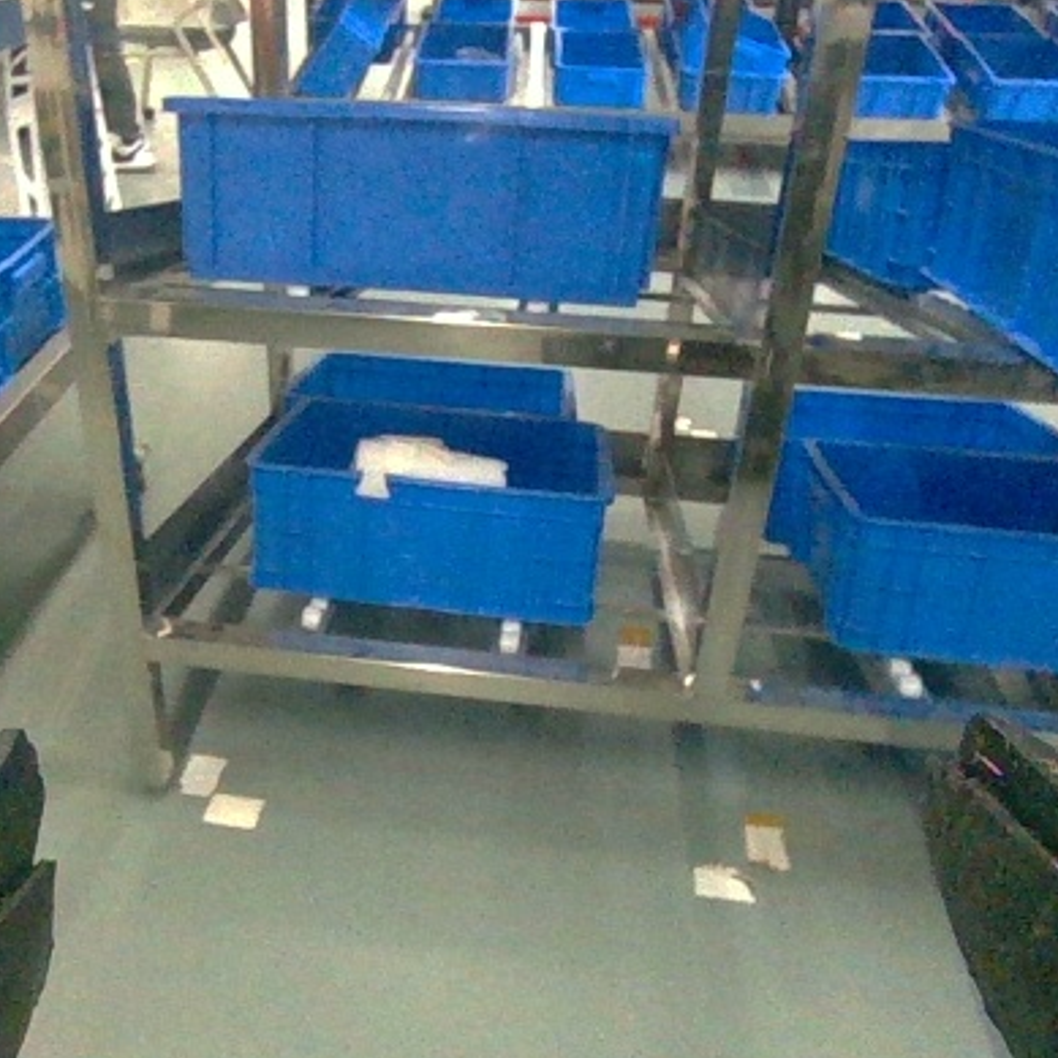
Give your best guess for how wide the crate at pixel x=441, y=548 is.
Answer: 0.408 m
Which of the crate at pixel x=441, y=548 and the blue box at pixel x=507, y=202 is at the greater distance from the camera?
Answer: the crate
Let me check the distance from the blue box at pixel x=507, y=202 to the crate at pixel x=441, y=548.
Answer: 0.431 m
